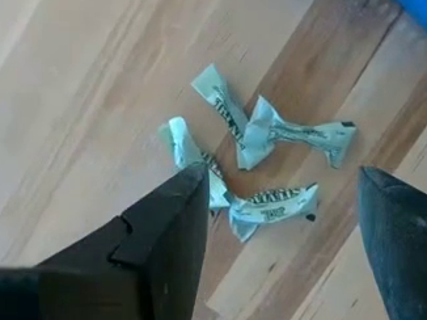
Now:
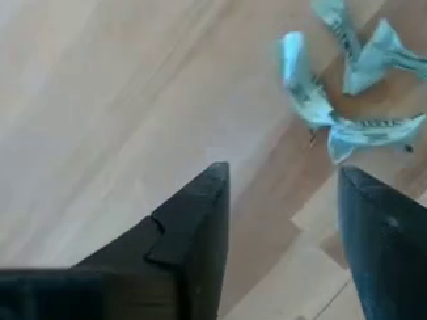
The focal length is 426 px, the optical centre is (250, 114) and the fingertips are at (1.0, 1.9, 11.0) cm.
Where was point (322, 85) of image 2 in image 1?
[216, 165]
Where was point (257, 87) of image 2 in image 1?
[150, 175]
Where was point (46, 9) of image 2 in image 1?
out of view
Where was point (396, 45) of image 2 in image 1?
[277, 120]
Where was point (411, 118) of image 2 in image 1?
[306, 188]
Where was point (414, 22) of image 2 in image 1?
[297, 91]
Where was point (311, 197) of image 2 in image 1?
[222, 277]
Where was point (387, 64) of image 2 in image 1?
[272, 139]
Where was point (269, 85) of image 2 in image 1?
[162, 171]
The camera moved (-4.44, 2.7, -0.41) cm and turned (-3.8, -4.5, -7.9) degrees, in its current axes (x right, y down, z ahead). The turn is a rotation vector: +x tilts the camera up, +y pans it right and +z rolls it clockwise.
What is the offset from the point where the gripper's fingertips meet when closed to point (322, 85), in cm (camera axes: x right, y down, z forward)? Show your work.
Match in image 1: (216, 165)
Lens distortion: small
With the camera's turn undone = (216, 165) rotated by (3.8, 4.5, 7.9) degrees = (245, 134)
Parallax in x = 245 - 322 = -77 px
Pixels from centre = 245 - 250 = -5 px
Depth = (focal length × move right - pixels from centre × move ahead) / parallax = (426 × (-4.44) - (-5) × (-0.41)) / (-77) = (-1891.44 - 2.05) / (-77) = -1893.49 / (-77) = 24.6 cm
Right of the camera = (x - centre x) × depth / focal length = (322 - 250) × 24.6 / 426 = 4.2 cm
Down from the camera = (y - centre y) × depth / focal length = (85 - 114) × 24.6 / 426 = -1.7 cm
Offset = (right, down, depth) - fingertips = (4.2, -1.7, 24.6) - (1.0, 1.9, 11.0) = (3.2, -3.6, 13.6) cm
Between the fingers? no
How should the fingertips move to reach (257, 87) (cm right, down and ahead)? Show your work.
Match in image 1: (150, 175)
Lens distortion: small
With the camera's turn undone = (150, 175) rotated by (3.8, 4.5, 7.9) degrees = (180, 134)
Parallax in x = 180 - 257 = -77 px
Pixels from centre = 180 - 250 = -70 px
Depth = (focal length × move right - pixels from centre × move ahead) / parallax = (426 × (-4.44) - (-70) × (-0.41)) / (-77) = (-1891.44 - 28.7) / (-77) = -1920.14 / (-77) = 24.9 cm
Right of the camera = (x - centre x) × depth / focal length = (257 - 250) × 24.9 / 426 = 0.4 cm
Down from the camera = (y - centre y) × depth / focal length = (87 - 114) × 24.9 / 426 = -1.6 cm
Offset = (right, down, depth) - fingertips = (0.4, -1.6, 24.9) - (1.0, 1.9, 11.0) = (-0.6, -3.5, 13.9) cm
Between the fingers? no
